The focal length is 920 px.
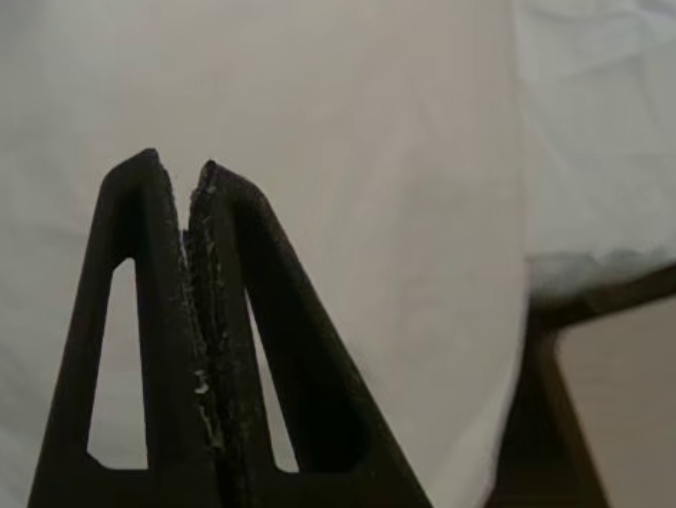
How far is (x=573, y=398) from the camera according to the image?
0.607 metres

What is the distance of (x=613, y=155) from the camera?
0.582m

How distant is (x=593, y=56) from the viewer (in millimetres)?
557

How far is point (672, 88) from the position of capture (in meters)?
0.595

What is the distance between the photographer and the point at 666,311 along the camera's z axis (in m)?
0.656

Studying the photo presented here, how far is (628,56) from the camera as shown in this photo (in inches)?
22.48

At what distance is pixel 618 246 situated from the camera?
0.611m

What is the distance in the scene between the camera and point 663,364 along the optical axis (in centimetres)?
64.0

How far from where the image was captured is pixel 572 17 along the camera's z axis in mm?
541
